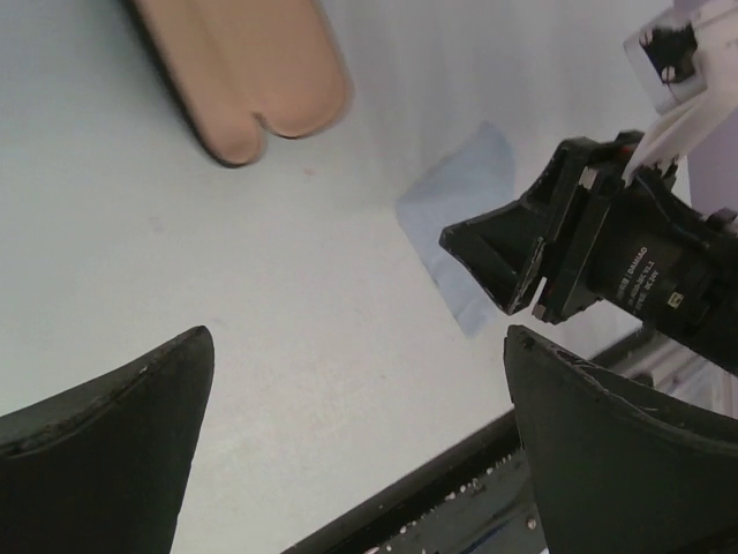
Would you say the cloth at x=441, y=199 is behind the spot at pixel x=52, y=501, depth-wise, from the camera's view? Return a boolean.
True
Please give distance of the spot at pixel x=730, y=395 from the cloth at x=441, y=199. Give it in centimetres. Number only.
60.5
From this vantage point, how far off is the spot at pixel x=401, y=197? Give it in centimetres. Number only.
38.1
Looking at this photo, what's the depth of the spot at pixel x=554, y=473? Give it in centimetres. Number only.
11.1
